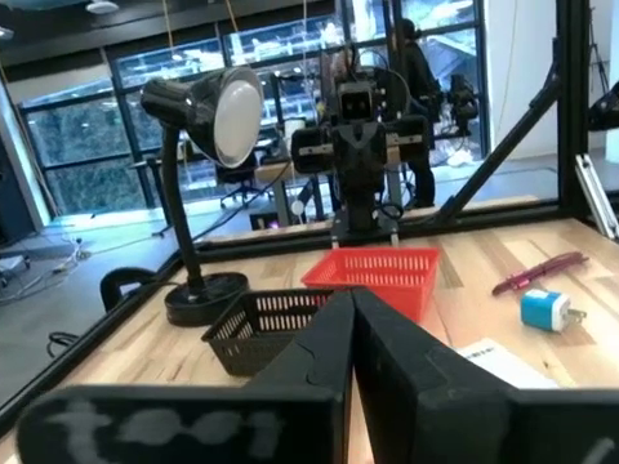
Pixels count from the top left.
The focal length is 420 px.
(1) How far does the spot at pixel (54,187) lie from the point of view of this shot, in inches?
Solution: 177.1
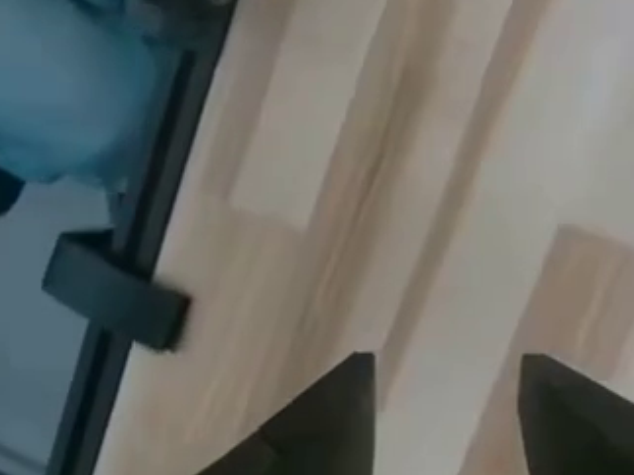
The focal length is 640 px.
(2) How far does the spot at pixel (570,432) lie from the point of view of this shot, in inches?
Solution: 3.1
